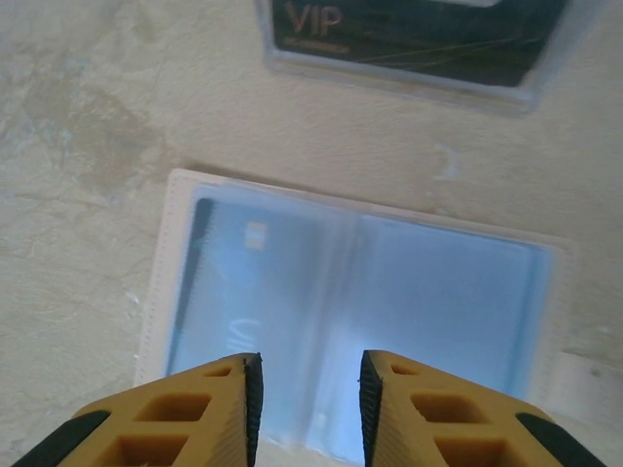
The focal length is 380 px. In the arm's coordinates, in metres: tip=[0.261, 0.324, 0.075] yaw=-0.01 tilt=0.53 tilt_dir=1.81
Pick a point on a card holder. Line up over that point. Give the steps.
Card holder: at (389, 292)
Where the gripper would land: (334, 323)
Offset right in the image ≈ 0.021 m
Offset up in the image ≈ 0.012 m
Image right, in the arm's axes = (cos(yaw), sin(yaw)) = (cos(-0.01), sin(-0.01)) = (1.000, -0.010)
Image up, in the arm's axes = (-sin(yaw), cos(yaw)) = (0.010, 1.000)
Move = offset right · image right + offset up · image up = 0.021 · (1.000, -0.010) + 0.012 · (0.010, 1.000) = (0.021, 0.012) m
Goal = tip + move = (0.261, 0.324) + (0.021, 0.012) = (0.282, 0.336) m
Length of the move = √(0.021² + 0.012²) = 0.024 m
Lined up to begin with (within 0.02 m)? 0.024 ≥ 0.02, so no
